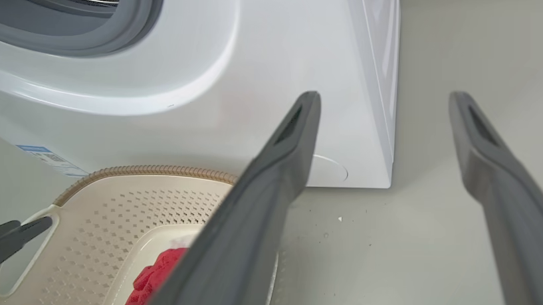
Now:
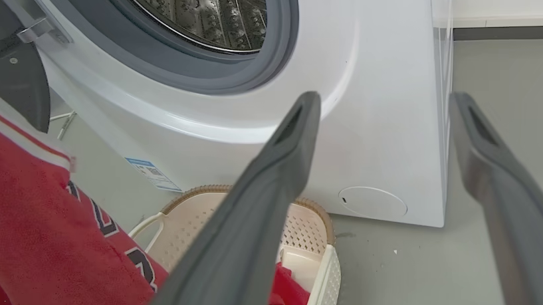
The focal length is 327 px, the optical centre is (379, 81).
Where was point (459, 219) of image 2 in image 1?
[407, 177]
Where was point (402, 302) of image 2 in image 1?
[348, 272]
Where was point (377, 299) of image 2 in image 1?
[321, 272]
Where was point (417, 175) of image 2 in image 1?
[350, 134]
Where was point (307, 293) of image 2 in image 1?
hidden
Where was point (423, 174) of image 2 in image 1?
[357, 132]
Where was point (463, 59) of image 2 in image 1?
[411, 9]
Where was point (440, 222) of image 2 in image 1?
[386, 183]
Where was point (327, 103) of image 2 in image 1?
[223, 54]
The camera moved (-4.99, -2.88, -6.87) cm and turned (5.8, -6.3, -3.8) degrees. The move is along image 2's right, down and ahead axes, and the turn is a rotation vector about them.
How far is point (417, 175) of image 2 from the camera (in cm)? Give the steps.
Same point in image 1: (350, 134)
Lens distortion: small
With the camera's turn undone = (350, 134) rotated by (-5.8, 6.3, 3.8) degrees = (381, 167)
Disparity in x = 381 − 417 = -36 px
Pixels from centre = 381 − 379 = 2 px
Depth = (focal length × move right − pixels from centre × move ahead) ÷ disparity = (327 × (-4.99) − 2 × (-6.87)) ÷ (-36) = (-1631.73 − (-13.74)) ÷ (-36) = -1617.99 ÷ (-36) = 44.9 cm
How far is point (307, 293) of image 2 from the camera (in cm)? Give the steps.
Same point in image 1: hidden, so can't triangulate
Depth by eye ≈ 50.2 cm
